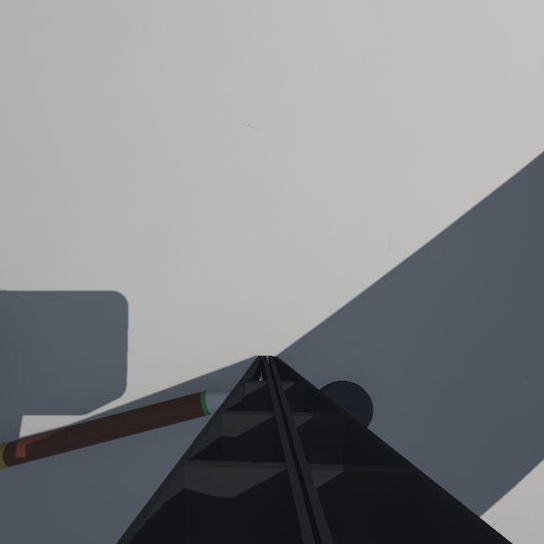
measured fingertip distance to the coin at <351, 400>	3.8 cm
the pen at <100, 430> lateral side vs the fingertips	Left
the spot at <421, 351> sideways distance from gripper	6.4 cm to the right
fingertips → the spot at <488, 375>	9.3 cm
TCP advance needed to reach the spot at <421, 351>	0.5 cm
